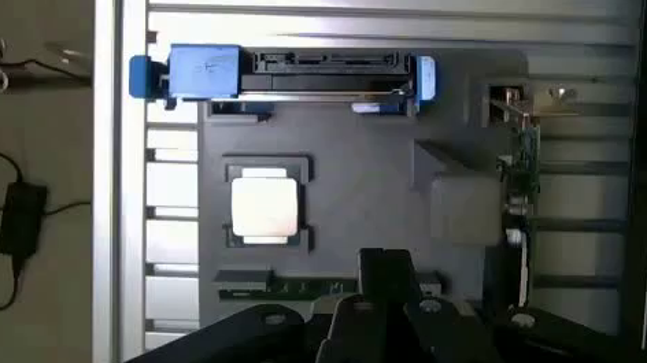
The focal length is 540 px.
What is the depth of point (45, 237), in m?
1.219
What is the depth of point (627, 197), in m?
0.360
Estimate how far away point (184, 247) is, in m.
0.369
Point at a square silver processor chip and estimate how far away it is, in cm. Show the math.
Position in the image: (265, 204)
Edge pixels: (232, 207), (298, 207)
Size in pixels = 298 - 232 = 66 px
Physical size ≈ 4.2 cm
Depth = focal length * physical size / size in pixels = 540 * 4.2 / 66 = 34.4 cm
